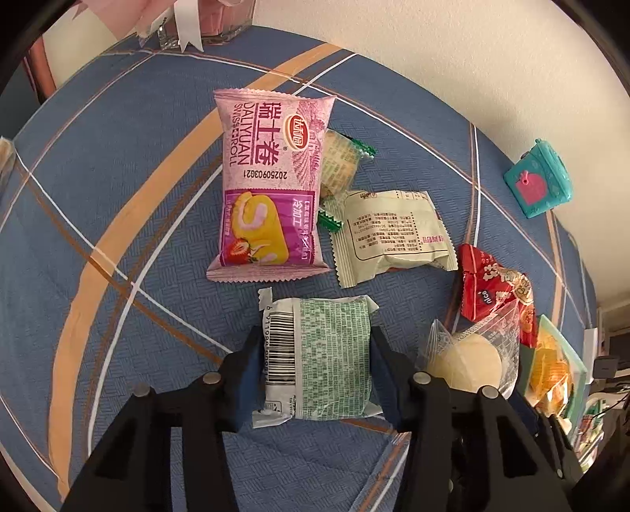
Question: Point (141, 305) is it farther from camera than point (426, 238)? Answer yes or no.
Answer: No

Question: what depth is the green pack located at (323, 358) at
(in centimetres)
Answer: Approximately 10 cm.

Question: Tell me which of point (406, 119) and the worktop located at (117, 197) sits nearer to the lens.
Answer: The worktop located at (117, 197) is nearer the lens.

Question: Please estimate how far the green pack located at (323, 358) lies from the worktop located at (117, 197). (in centimetres)
Answer: Around 17 cm, point to point.

Question: please estimate depth for point (484, 123)
(in centimetres)
Answer: Maybe 24 cm.

Question: Distance of point (129, 195) from the lens (centimetres)?
Answer: About 12 cm.

Question: Please report the distance between the lens and point (286, 437). (in centimetres)
Answer: Around 11 cm.

